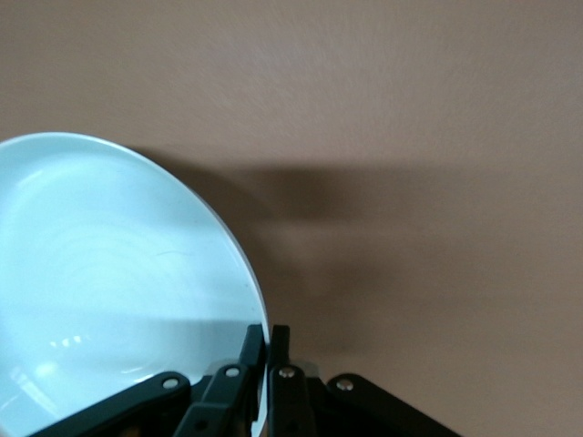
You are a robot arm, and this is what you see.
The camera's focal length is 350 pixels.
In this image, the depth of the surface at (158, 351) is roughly 185 mm.
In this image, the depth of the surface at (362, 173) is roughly 179 mm.
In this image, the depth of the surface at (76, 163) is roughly 163 mm.
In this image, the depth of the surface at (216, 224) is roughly 161 mm.
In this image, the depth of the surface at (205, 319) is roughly 176 mm.
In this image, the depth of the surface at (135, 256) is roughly 176 mm.
